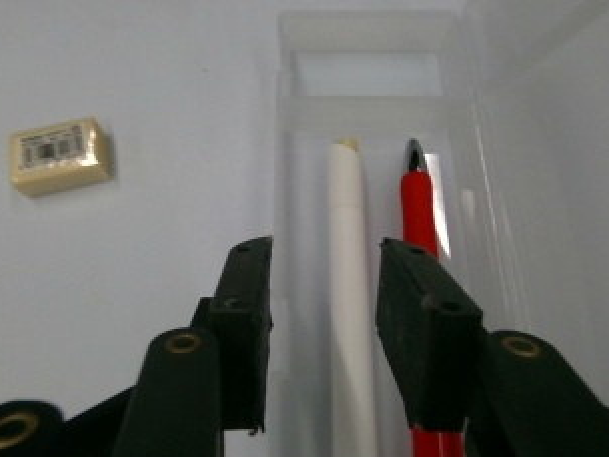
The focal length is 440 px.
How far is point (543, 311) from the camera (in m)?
0.150
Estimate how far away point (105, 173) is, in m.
0.167
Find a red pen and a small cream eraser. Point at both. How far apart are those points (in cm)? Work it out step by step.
Red pen: pixel (437, 445), depth ≈ 12.6 cm
Small cream eraser: pixel (59, 161), depth ≈ 16.0 cm
Offset across the image ≈ 15.6 cm
Depth offset = 16.0 - 12.6 = 3.4 cm
Straight-line distance = sqrt(offset across the image^2 + depth offset^2) = sqrt(15.6^2 + 3.4^2) = 16.0 cm
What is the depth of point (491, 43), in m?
0.191
